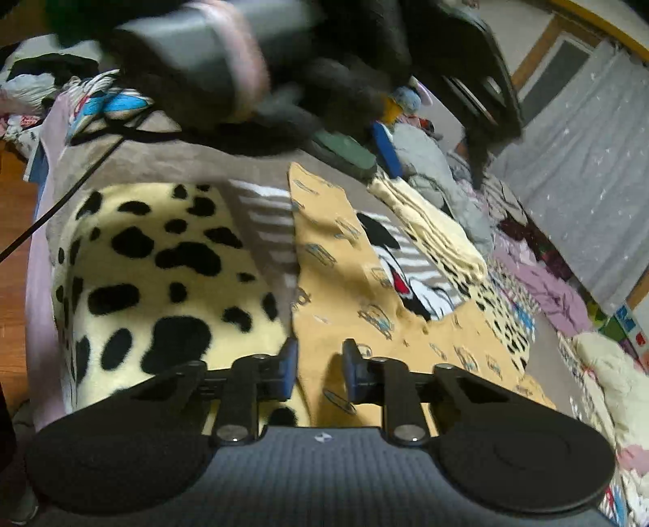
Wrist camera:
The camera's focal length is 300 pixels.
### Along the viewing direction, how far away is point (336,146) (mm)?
506 mm

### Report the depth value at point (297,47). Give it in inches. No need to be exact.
3 in

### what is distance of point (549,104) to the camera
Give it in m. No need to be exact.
1.23 m

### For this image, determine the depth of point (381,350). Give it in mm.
198 mm

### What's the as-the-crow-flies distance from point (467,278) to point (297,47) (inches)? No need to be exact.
20 in

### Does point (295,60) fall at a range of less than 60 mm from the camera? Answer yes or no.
no

